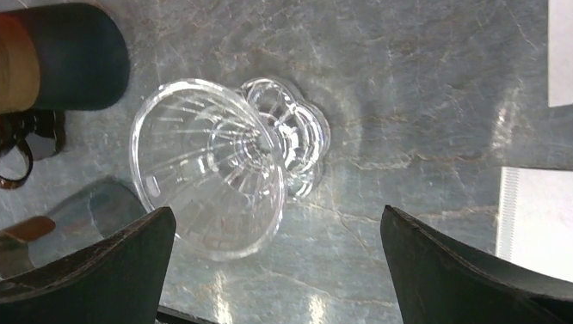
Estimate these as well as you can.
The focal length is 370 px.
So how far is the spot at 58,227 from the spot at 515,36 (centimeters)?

approx. 34.2 cm

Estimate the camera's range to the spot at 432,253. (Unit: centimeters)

approx. 9.9 cm

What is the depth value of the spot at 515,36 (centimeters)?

approx. 19.9 cm

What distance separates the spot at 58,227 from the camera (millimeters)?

approx. 293 mm

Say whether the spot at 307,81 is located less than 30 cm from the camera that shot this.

yes

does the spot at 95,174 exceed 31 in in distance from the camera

no

